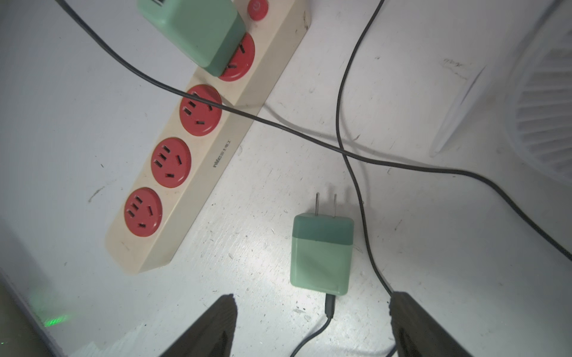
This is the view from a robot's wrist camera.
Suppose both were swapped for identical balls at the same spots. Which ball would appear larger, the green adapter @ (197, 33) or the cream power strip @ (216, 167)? the green adapter
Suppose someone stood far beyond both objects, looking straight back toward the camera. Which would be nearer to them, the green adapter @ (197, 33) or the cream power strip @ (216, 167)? the cream power strip
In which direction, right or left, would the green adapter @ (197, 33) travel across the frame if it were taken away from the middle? left
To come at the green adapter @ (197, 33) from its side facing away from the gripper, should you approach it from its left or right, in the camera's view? left
